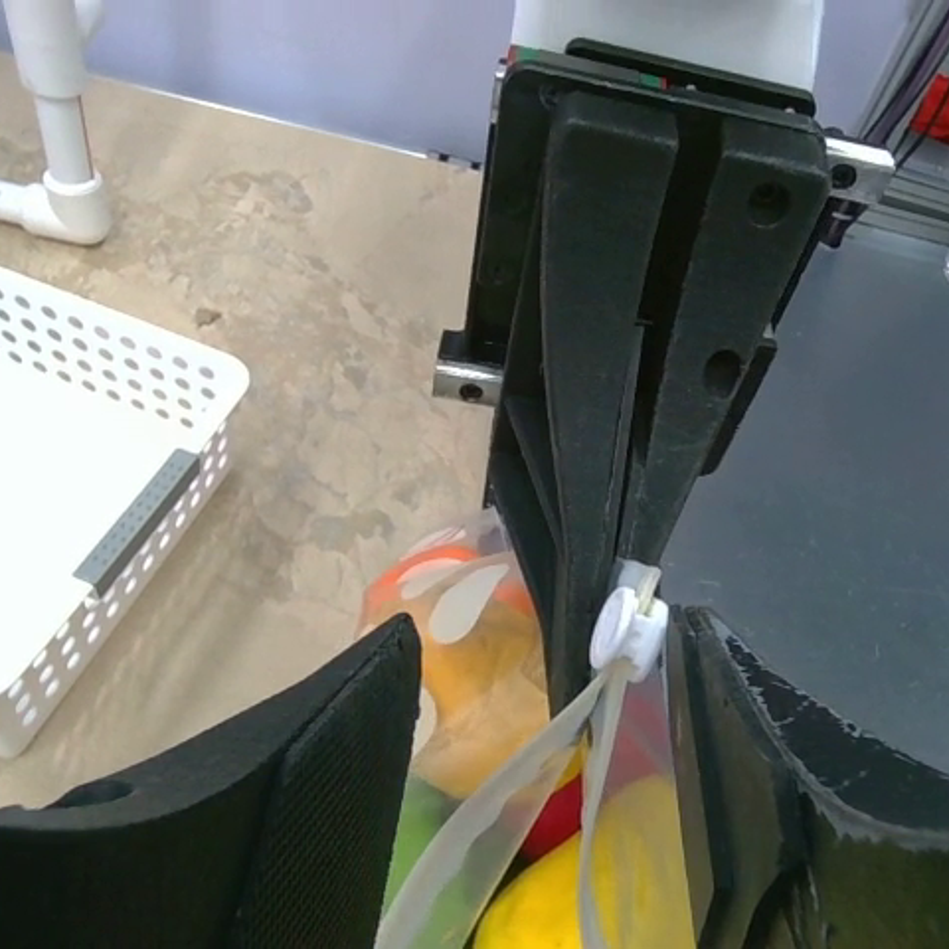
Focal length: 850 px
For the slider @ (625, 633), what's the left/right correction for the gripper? 0.5 inches to the right
